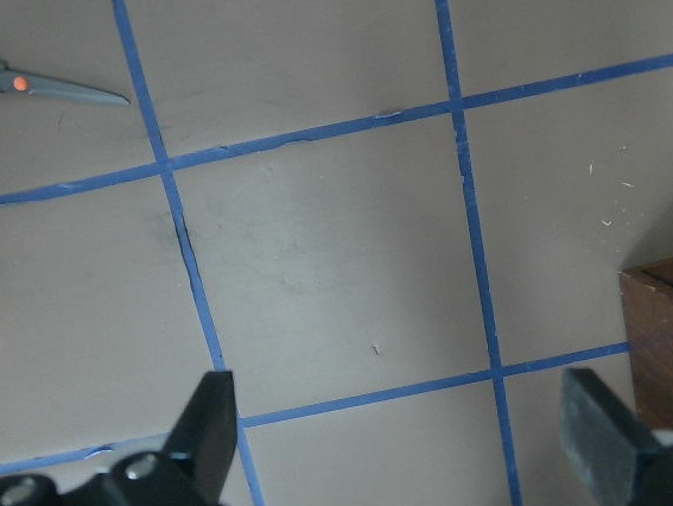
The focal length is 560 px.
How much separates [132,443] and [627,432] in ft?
1.58

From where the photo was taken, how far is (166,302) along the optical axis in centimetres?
47.0

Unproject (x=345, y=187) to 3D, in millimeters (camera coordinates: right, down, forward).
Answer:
(8, -53, 446)

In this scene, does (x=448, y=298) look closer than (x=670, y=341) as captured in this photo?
No

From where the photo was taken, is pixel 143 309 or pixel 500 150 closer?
pixel 500 150

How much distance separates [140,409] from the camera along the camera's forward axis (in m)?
0.49

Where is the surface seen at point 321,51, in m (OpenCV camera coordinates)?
(-0.012, -0.153, 0.420)

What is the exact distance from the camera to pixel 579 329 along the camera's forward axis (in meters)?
0.47

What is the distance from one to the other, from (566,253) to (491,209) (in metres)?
0.08

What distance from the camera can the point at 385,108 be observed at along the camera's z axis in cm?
43.1

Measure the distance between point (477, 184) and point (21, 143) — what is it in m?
0.36

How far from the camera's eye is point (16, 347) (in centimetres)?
48.1

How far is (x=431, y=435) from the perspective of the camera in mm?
501

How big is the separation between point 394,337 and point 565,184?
0.19 metres

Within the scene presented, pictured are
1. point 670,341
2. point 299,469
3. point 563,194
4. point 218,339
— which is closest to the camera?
point 670,341

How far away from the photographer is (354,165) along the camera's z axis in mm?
442

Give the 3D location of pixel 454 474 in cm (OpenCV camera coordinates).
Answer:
(10.8, 20.4, 51.1)

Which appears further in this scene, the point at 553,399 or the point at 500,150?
the point at 553,399

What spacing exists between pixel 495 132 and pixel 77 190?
335mm

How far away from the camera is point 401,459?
507 mm

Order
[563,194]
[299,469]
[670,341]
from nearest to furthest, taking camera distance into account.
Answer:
[670,341], [563,194], [299,469]

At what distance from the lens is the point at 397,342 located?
47.9 cm

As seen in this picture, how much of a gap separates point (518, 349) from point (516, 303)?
0.04m
